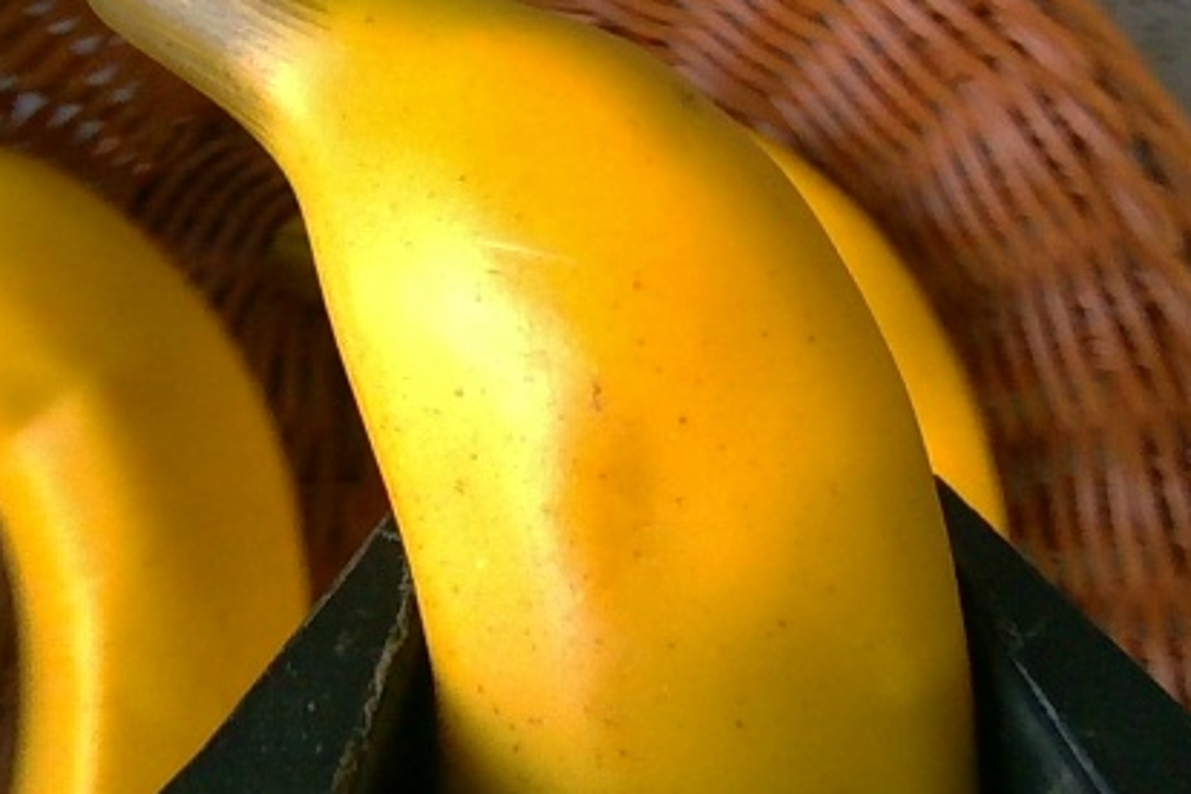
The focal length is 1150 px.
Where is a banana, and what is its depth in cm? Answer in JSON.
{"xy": [634, 404], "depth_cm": 7.1}
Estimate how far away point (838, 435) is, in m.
0.074
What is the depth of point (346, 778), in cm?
6.5
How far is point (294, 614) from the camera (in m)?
0.158
